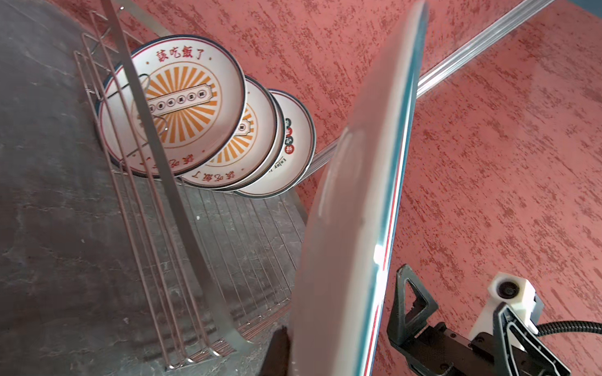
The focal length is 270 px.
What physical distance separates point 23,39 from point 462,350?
0.568 meters

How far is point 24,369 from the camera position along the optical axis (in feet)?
0.592

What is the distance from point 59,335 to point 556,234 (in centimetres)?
87.1

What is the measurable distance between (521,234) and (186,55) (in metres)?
0.780

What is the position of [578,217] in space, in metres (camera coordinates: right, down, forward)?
(0.620, 0.062, 0.620)

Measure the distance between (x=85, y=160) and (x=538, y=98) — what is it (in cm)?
97.9

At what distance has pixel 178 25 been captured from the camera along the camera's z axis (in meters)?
0.494

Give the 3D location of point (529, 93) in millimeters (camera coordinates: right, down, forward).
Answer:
(610, -235, 740)

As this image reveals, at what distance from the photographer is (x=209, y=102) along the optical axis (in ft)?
1.082

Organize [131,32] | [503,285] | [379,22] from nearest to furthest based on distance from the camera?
[503,285] → [131,32] → [379,22]

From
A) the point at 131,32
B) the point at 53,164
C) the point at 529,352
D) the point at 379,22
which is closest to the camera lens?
the point at 529,352

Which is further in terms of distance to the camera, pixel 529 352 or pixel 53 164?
pixel 53 164

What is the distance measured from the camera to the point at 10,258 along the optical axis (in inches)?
8.02

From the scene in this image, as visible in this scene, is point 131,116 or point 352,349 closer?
point 352,349

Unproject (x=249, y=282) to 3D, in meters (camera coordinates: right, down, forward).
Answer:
(-0.084, 0.143, 0.446)

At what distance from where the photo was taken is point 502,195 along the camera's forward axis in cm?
69.9

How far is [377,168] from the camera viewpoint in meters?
0.068

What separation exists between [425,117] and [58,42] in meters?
0.859

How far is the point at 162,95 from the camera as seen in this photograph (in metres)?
0.335

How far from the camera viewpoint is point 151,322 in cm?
27.0

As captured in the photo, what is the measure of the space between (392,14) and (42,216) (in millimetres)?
719

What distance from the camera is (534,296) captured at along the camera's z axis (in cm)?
29.2

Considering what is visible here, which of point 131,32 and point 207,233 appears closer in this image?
point 207,233
